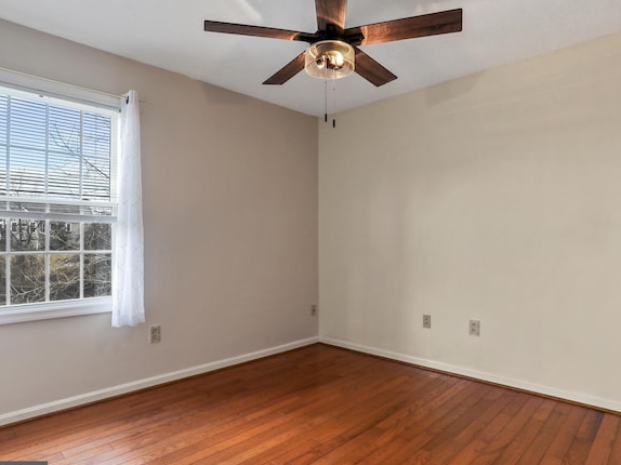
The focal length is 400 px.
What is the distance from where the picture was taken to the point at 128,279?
2.87 metres

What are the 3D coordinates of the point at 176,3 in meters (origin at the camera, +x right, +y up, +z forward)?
(-0.79, 1.35, 2.35)

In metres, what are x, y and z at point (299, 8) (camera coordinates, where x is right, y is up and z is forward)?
(-0.07, 1.34, 2.37)

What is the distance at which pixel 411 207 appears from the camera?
148 inches

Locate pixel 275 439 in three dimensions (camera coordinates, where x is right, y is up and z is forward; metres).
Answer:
(-0.21, -1.21, 2.34)

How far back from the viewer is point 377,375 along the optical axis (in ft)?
11.2

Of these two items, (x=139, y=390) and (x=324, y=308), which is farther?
(x=324, y=308)

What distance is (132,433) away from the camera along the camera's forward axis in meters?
2.42

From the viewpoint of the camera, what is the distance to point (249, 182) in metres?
3.85

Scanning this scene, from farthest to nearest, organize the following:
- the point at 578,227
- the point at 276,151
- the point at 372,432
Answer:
the point at 276,151 → the point at 578,227 → the point at 372,432

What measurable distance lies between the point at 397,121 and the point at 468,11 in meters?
1.48

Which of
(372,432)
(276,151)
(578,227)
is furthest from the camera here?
(276,151)

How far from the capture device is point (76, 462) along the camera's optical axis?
82.7 inches

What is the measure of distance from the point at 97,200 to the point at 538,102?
339 cm

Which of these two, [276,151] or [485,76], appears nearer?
[485,76]

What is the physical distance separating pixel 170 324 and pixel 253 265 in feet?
3.14

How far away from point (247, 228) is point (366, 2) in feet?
7.23

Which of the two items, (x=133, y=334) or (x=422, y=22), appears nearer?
(x=422, y=22)

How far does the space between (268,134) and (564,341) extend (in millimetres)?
3086

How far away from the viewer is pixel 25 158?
2616 mm

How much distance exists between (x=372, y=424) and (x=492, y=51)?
2.76 m

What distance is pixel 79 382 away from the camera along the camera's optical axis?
2.80 meters

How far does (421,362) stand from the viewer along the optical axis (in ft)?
12.0
